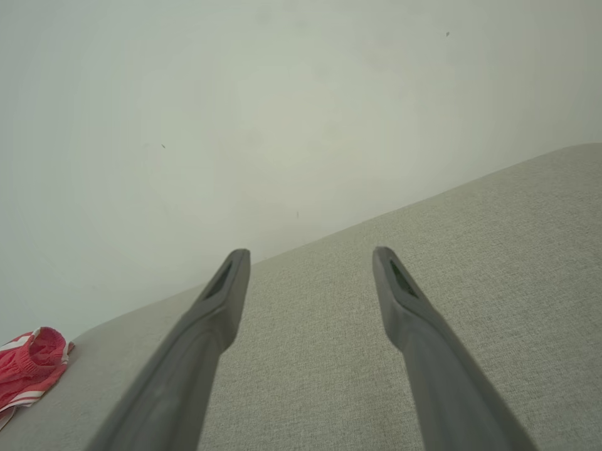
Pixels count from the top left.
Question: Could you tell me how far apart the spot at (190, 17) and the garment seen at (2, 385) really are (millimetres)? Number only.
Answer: 647

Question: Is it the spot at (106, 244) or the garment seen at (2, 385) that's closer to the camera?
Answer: garment seen at (2, 385)

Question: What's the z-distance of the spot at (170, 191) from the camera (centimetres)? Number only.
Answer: 68.9

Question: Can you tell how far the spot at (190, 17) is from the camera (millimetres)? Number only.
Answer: 548

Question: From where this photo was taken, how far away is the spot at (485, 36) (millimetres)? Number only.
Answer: 503

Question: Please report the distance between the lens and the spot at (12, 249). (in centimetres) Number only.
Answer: 80.8

